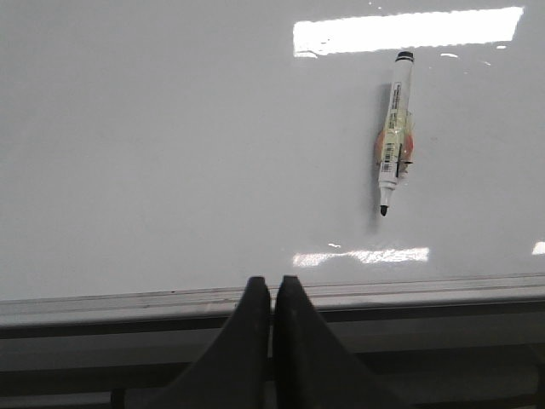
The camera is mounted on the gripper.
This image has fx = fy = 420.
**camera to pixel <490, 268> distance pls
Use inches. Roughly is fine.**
13 inches

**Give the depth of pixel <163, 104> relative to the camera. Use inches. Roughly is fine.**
14 inches

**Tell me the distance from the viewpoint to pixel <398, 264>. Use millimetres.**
330 millimetres

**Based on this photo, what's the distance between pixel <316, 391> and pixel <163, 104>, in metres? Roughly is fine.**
0.33 metres

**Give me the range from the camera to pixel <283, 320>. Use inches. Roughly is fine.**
4 inches

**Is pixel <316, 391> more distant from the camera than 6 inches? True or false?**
False

